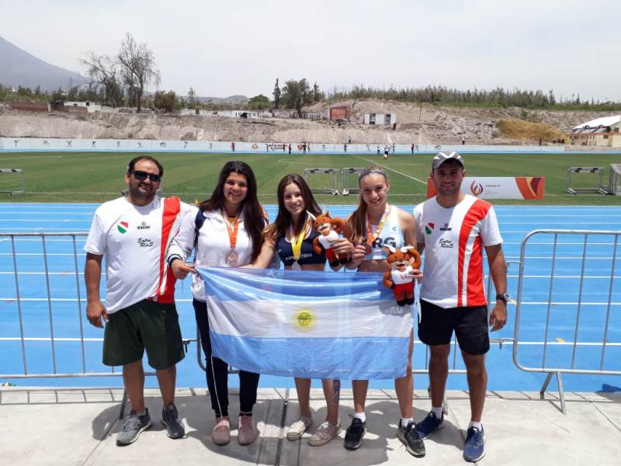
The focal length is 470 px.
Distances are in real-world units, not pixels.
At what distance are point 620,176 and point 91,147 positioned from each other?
50786 mm

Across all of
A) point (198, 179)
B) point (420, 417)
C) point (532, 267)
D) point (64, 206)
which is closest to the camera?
point (420, 417)

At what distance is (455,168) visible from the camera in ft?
10.6

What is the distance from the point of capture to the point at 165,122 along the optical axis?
75812mm

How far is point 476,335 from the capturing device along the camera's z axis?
10.6 feet

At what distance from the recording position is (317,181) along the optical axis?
78.1ft

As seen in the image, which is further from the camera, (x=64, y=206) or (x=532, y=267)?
(x=64, y=206)

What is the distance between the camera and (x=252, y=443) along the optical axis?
3.42 m

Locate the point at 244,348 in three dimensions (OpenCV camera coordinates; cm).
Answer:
(-48, 84, 340)

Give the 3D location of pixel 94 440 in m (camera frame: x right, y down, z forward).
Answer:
(-1.61, 1.54, 3.46)

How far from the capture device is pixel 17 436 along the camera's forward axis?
11.4 feet

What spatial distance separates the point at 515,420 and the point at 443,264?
59.4 inches

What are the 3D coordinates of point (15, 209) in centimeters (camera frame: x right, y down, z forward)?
(-975, -78, 1538)

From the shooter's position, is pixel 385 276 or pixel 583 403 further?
pixel 583 403

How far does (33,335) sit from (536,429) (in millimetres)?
5765

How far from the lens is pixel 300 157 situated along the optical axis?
43.2 metres

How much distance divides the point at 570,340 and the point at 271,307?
433cm

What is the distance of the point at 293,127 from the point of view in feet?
253

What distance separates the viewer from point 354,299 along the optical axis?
334 cm

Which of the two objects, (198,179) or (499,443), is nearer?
(499,443)

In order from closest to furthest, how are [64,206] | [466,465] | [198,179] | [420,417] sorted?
[466,465]
[420,417]
[64,206]
[198,179]

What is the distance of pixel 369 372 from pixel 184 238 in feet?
5.43

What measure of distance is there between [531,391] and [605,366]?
1.26 metres
